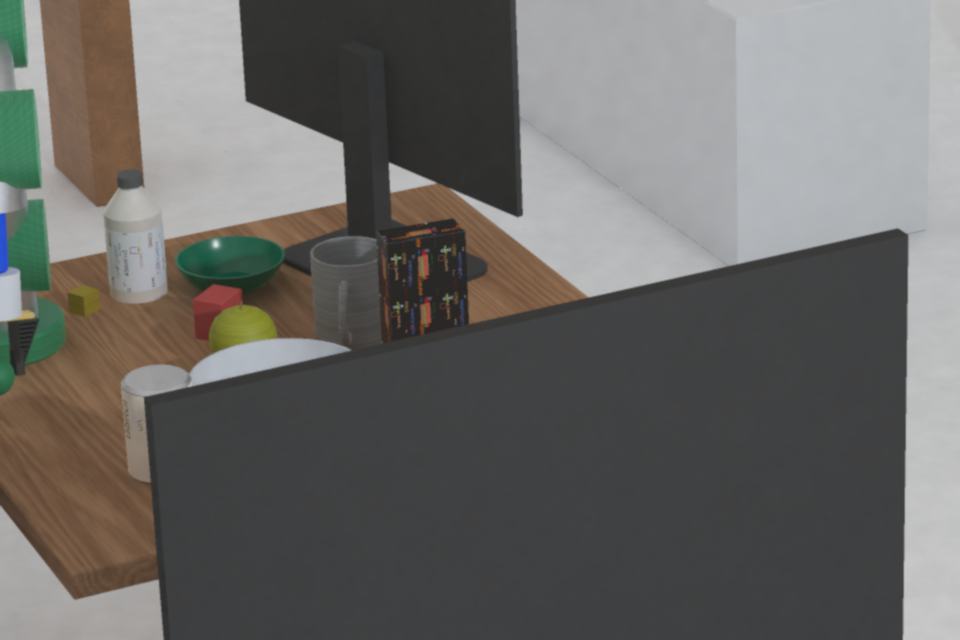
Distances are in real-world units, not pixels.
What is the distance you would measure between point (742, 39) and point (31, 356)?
1.881 m

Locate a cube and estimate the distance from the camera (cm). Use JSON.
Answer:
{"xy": [83, 300], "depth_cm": 420.6}

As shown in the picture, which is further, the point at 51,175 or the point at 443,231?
the point at 51,175

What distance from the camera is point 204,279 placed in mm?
4212

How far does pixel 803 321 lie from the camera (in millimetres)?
3495

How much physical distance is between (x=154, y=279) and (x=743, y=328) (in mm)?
1005

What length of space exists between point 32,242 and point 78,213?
2114 mm

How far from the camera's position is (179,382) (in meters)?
3.777

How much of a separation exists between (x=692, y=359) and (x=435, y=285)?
0.521 m

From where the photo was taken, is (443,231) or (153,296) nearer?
(443,231)

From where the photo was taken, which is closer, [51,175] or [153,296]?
[153,296]

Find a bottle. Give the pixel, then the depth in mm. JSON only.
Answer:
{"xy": [134, 242], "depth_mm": 4214}

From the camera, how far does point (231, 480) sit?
3.282 metres

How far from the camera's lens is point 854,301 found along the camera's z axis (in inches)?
138.28

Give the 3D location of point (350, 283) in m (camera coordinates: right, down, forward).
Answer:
(-0.145, -0.041, 4.045)

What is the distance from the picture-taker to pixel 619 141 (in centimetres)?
612.6

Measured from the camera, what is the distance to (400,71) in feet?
13.687

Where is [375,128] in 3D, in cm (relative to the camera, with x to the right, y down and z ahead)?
(-12.2, -22.4, 421.2)

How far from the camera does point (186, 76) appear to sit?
22.173 ft
